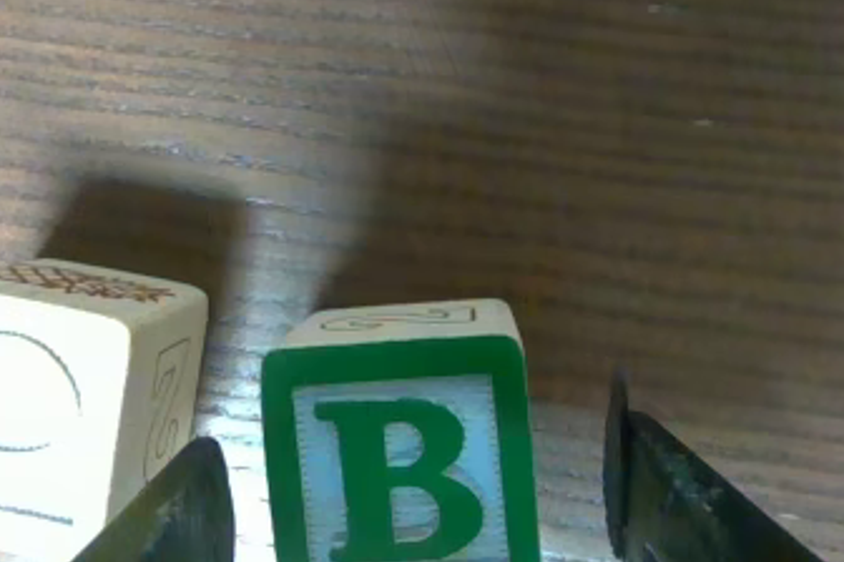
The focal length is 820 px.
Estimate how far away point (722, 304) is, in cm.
11.7
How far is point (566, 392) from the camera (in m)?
0.119
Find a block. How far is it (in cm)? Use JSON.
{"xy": [393, 380], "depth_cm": 9.0}
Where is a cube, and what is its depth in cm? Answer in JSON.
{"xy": [36, 422], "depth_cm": 9.5}
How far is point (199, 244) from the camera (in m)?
0.123
